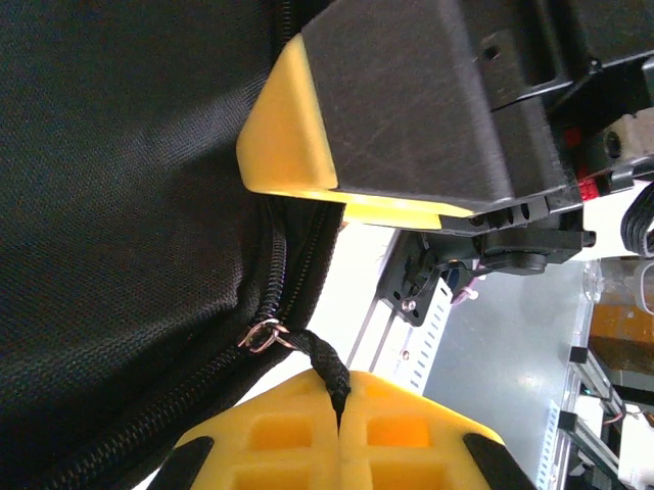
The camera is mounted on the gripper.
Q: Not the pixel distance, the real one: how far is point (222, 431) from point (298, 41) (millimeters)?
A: About 79 mm
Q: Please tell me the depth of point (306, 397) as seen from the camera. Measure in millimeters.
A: About 77 mm
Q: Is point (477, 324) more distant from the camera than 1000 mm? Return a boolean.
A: False
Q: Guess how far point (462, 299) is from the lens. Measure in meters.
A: About 0.473 m
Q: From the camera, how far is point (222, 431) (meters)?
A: About 0.065 m
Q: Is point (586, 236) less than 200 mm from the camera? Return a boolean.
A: False
